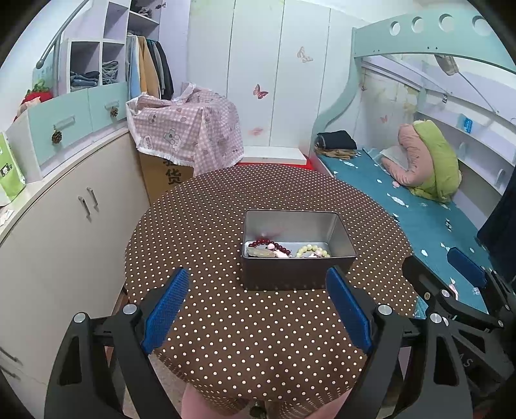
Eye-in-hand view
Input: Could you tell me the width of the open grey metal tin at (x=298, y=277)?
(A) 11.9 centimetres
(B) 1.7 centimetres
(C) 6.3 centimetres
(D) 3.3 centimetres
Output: A
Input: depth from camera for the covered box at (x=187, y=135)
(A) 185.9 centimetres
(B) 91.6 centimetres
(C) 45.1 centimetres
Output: B
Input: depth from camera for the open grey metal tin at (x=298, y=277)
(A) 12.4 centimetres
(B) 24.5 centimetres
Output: B
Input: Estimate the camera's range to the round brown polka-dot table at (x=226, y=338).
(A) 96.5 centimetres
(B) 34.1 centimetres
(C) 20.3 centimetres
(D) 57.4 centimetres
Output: C
